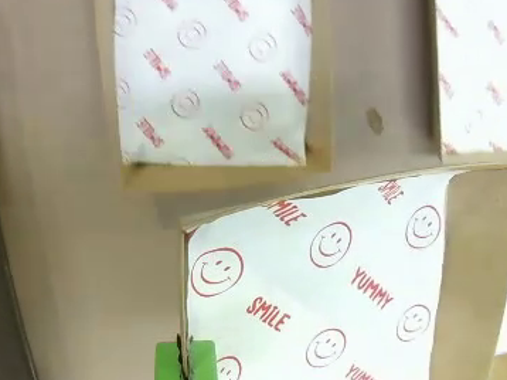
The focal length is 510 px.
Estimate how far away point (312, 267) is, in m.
0.156
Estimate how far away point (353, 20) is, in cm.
30.6
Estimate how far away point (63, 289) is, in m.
0.355
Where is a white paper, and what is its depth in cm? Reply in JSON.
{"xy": [214, 33], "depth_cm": 30.6}
